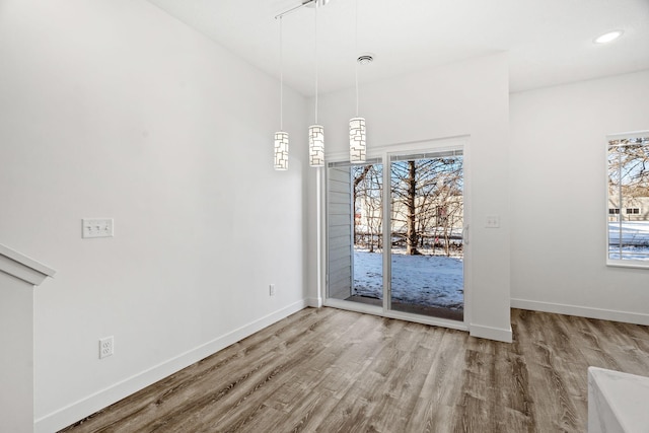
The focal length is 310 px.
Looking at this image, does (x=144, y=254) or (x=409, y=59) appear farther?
(x=409, y=59)

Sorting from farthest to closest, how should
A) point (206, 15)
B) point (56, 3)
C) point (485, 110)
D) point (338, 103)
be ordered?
point (338, 103)
point (485, 110)
point (206, 15)
point (56, 3)

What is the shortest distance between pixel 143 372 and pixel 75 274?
2.92ft

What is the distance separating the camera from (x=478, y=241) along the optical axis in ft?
10.5

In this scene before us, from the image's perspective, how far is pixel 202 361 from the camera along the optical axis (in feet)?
8.74

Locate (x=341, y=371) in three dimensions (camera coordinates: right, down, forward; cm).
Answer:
(13, 124, 246)

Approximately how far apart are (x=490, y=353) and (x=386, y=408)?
1.32 meters

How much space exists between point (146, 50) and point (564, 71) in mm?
4221

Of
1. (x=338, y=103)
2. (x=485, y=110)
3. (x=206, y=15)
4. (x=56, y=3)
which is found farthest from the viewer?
(x=338, y=103)

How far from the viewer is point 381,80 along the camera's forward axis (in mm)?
3707

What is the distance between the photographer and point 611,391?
69 cm

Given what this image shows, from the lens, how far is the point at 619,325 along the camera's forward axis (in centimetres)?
342

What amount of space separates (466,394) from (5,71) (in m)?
3.42

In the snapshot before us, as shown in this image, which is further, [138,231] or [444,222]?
[444,222]

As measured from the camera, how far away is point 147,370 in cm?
229

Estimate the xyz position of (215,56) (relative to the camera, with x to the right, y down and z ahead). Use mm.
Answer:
(-1014, -1490, 2861)

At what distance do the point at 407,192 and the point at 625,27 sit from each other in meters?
2.33

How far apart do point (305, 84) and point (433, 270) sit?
8.95ft

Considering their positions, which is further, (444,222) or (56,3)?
(444,222)

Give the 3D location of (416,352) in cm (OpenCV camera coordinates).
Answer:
(83, 123, 279)

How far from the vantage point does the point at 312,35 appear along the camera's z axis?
9.23ft

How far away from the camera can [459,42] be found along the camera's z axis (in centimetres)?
290

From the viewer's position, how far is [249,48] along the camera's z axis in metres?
2.99
